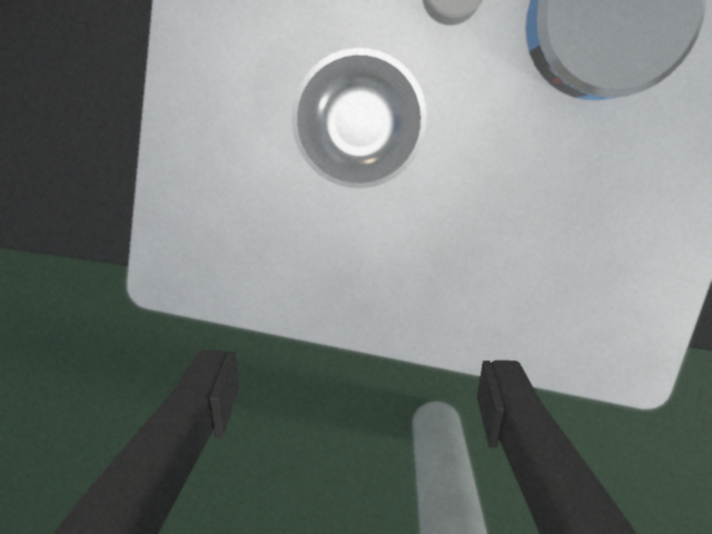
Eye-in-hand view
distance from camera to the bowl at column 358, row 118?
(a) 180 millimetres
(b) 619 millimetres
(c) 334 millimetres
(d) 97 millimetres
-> (c)
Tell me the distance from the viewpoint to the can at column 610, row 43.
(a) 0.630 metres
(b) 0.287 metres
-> (b)
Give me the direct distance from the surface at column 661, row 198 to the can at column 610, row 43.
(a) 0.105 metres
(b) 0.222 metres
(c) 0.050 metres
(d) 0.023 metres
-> (a)
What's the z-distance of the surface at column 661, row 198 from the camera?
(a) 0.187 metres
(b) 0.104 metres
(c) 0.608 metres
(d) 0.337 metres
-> (d)
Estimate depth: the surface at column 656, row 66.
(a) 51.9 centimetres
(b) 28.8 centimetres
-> (b)
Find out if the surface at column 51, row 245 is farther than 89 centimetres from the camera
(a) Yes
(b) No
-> (b)
